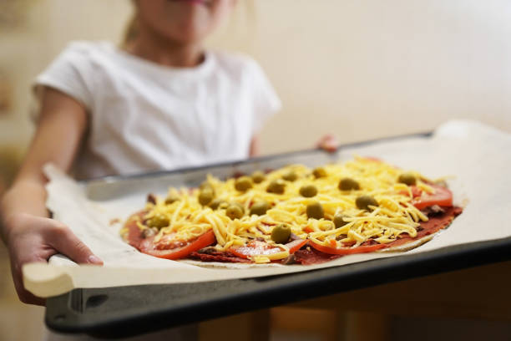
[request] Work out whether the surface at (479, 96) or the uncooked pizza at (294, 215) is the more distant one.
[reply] the surface at (479, 96)
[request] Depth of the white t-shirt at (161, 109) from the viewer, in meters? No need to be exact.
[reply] Looks like 0.99 m.
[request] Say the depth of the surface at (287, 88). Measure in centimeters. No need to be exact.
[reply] Close to 141 cm.
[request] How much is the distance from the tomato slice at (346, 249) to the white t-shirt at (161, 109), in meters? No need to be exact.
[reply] 0.47 m or so.
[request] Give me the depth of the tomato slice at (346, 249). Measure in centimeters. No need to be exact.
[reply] Roughly 59 cm from the viewpoint.
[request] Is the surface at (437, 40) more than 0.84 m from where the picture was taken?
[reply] yes
